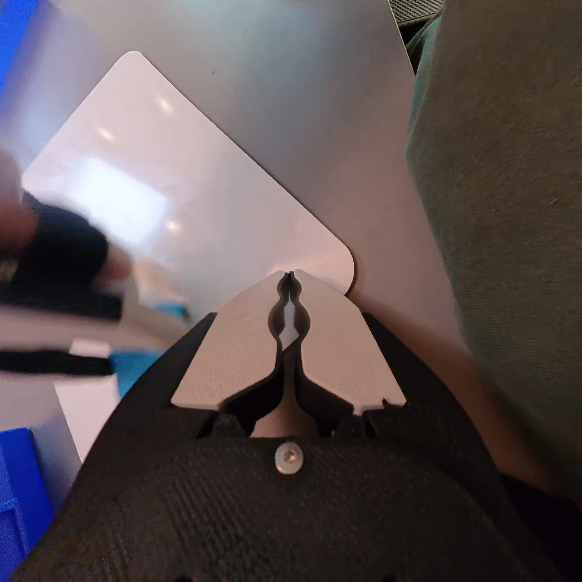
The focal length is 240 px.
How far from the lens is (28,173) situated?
0.257 metres

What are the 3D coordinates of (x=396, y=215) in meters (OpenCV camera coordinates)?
(0.060, -0.043, 0.139)

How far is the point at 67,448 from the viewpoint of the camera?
17.9cm

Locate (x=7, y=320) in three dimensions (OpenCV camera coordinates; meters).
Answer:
(-0.086, 0.009, 0.074)

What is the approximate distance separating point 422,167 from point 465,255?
0.052m

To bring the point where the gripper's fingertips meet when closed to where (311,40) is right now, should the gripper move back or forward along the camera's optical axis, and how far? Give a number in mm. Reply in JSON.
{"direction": "forward", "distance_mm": 33}

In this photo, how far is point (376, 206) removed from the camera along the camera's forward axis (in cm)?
14.3

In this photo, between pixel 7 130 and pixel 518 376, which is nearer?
pixel 518 376

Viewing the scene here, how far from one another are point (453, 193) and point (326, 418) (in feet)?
0.354

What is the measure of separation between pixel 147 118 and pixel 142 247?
12.2cm

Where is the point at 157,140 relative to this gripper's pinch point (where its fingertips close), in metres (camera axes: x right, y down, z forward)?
(-0.113, -0.119, 0.063)

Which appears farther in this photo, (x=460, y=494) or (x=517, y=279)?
(x=517, y=279)

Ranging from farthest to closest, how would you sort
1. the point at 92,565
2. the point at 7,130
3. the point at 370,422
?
1. the point at 7,130
2. the point at 370,422
3. the point at 92,565

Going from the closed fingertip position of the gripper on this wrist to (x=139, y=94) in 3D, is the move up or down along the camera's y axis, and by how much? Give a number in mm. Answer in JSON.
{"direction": "up", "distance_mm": 172}

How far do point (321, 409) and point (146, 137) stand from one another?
25.7cm

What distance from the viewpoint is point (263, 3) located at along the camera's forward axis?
0.198 metres

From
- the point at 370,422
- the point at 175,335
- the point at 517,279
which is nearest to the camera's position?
the point at 370,422

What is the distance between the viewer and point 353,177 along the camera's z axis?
0.150 m

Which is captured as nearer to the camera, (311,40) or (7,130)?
(311,40)

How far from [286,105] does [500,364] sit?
198 mm

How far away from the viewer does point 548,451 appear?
96 millimetres

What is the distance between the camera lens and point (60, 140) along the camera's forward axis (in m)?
0.249

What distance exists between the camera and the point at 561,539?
0.291 feet

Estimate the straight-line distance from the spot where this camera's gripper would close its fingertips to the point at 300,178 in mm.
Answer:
68

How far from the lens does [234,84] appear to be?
0.193 meters

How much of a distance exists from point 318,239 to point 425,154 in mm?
68

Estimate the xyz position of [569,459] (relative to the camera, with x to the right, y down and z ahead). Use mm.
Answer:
(99, 60, 86)
